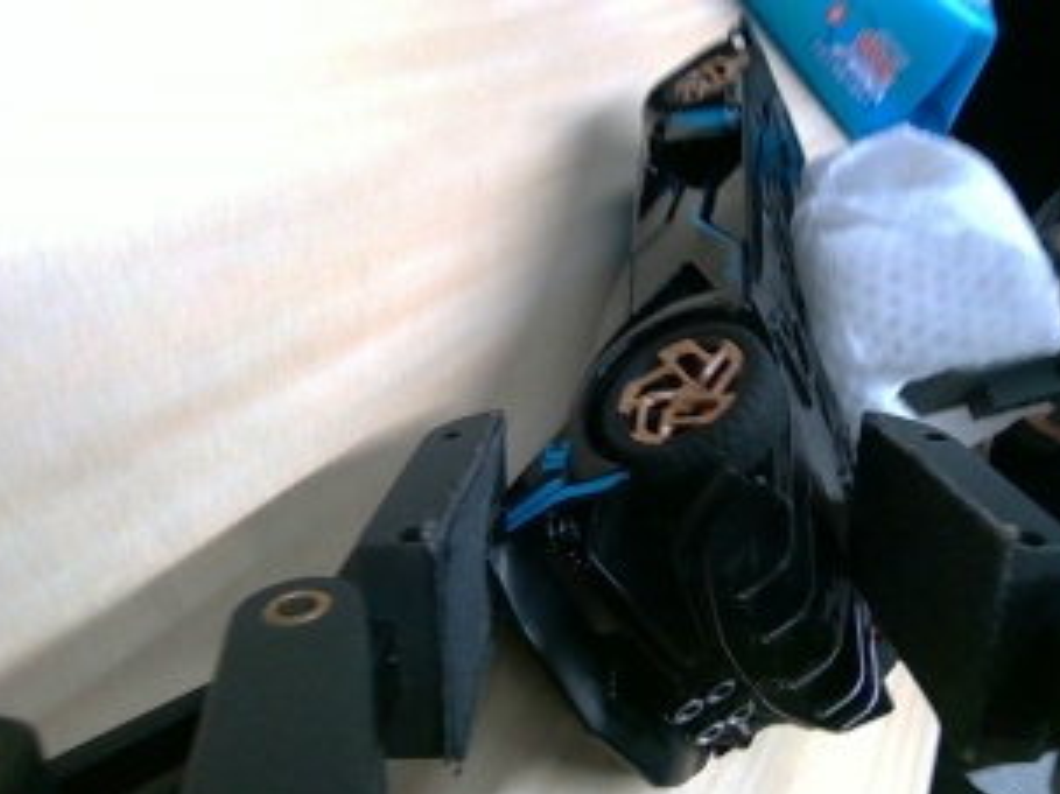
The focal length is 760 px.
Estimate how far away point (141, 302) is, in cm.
9.4
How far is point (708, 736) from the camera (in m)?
0.09
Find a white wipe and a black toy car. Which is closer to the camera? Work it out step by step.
White wipe: at (932, 292), depth ≈ 14.3 cm
Black toy car: at (690, 610), depth ≈ 8.6 cm
Compare the depths: 8.6 < 14.3
Answer: black toy car
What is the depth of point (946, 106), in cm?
29.4
